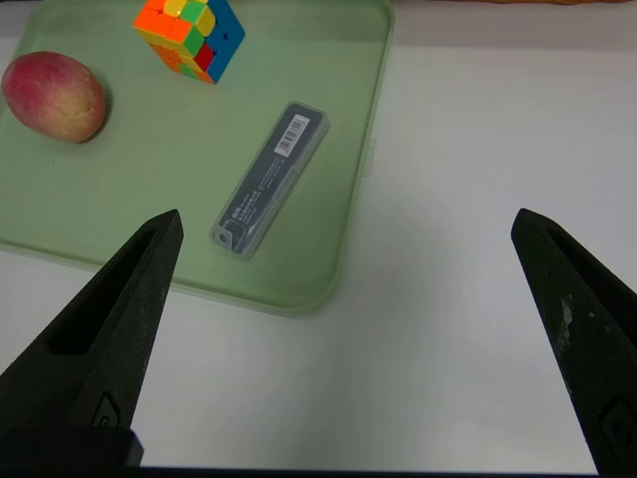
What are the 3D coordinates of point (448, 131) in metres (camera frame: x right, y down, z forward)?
(0.094, -0.077, 0.314)

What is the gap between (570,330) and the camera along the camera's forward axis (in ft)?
0.297

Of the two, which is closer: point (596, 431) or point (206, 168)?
point (596, 431)

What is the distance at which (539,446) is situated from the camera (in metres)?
0.248

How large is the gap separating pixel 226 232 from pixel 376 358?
0.136 meters

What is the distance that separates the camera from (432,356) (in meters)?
0.274

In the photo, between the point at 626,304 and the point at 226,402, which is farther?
the point at 226,402

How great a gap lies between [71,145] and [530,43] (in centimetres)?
39.6

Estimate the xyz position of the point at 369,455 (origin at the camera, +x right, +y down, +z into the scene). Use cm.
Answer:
(3.1, 13.5, 26.7)

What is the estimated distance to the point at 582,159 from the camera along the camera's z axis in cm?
28.7

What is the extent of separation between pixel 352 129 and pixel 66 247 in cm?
26.0

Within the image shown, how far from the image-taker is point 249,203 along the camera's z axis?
31.5 centimetres

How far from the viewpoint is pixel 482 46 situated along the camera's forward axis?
327 mm

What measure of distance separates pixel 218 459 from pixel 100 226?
21.0 centimetres

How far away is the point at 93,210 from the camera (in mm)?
365

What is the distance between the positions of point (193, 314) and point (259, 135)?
0.150m

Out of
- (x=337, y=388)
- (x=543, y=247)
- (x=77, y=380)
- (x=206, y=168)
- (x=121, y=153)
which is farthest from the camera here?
(x=121, y=153)

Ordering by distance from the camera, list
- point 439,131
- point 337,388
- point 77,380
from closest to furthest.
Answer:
point 77,380
point 337,388
point 439,131

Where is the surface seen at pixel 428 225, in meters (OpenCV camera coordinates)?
(0.075, -0.009, 0.298)

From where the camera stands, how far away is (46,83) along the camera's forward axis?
0.332 m

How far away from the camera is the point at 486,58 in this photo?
32.3 cm

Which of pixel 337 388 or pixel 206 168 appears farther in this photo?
pixel 206 168

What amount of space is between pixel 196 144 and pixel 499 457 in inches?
12.33
